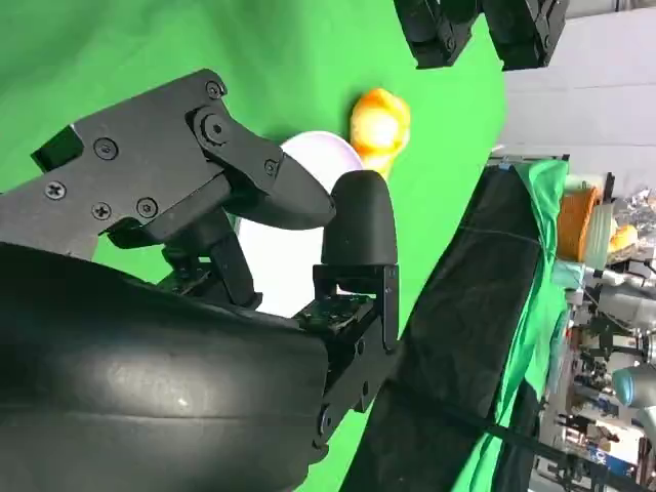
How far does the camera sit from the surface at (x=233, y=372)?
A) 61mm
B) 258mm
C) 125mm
A
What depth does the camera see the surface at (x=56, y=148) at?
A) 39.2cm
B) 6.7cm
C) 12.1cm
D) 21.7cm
B
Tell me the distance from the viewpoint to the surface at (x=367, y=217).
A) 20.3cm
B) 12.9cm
B
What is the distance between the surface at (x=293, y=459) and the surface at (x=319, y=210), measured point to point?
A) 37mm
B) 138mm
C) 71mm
C
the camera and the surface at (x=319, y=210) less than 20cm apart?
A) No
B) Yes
B
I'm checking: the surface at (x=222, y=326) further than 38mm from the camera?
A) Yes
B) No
A
